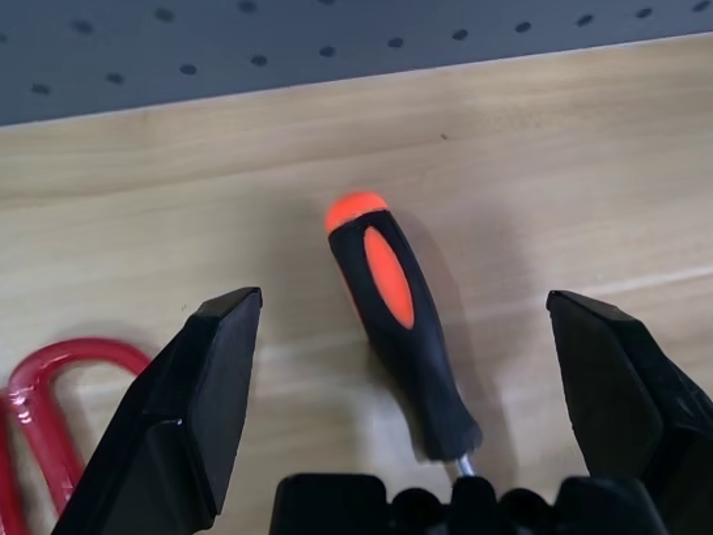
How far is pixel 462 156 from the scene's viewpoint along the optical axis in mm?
190

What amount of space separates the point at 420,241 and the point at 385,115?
0.051 m

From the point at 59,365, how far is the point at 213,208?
6.9 cm

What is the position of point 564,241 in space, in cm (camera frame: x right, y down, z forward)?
(7.3, -0.9, 18.0)

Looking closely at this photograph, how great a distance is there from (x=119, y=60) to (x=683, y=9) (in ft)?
0.671

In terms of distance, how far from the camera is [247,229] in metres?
0.179

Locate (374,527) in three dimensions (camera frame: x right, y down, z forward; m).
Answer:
(0.002, 0.029, 0.057)

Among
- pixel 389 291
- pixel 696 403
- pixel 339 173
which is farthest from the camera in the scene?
pixel 339 173

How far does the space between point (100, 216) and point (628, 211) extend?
0.186m

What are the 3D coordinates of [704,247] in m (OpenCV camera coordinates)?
(0.125, -0.007, 0.181)

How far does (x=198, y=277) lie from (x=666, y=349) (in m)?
0.158

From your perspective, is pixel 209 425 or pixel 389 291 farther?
pixel 389 291

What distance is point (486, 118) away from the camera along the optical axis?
195 mm

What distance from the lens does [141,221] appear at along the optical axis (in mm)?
178

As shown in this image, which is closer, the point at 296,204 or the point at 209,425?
the point at 209,425

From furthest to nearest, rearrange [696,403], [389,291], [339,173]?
[339,173] → [389,291] → [696,403]

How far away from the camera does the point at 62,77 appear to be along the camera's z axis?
0.169 meters

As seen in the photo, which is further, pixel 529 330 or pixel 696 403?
pixel 529 330

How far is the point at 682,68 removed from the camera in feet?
0.669

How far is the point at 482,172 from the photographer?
188 millimetres

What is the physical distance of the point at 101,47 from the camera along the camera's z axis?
0.528 feet

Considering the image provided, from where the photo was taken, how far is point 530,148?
19.2 centimetres

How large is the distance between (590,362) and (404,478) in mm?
75
